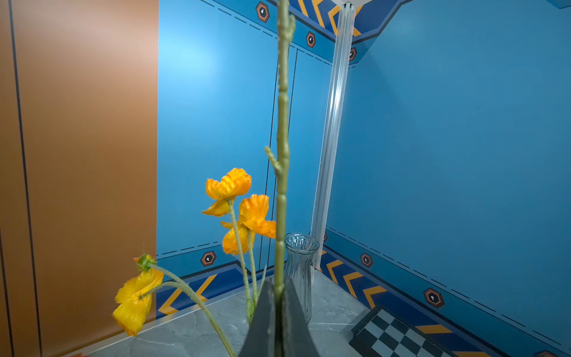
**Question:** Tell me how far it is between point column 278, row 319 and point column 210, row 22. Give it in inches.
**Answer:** They're about 23.7 in apart.

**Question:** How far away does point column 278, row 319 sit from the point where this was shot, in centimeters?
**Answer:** The camera is 7.1 cm from point column 278, row 319.

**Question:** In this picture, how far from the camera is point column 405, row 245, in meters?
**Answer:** It's roughly 0.605 m from the lens.

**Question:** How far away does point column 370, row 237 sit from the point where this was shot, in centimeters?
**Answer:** 69.4 cm from the camera.

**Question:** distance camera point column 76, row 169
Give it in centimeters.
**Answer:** Roughly 39.3 cm from the viewpoint.

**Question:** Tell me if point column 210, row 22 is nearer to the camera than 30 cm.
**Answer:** No.

